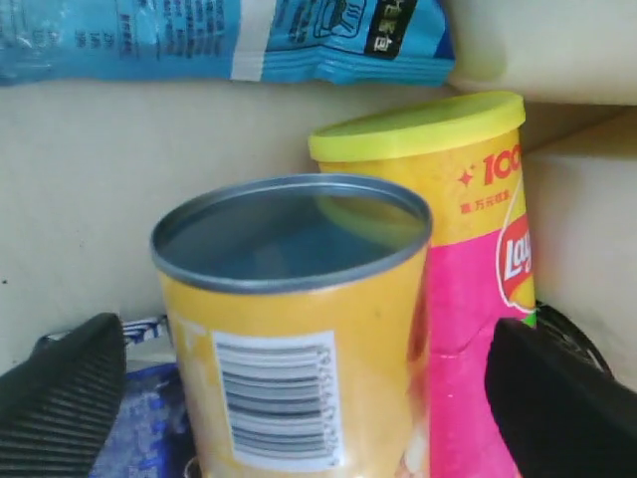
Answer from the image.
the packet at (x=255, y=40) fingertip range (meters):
0.094
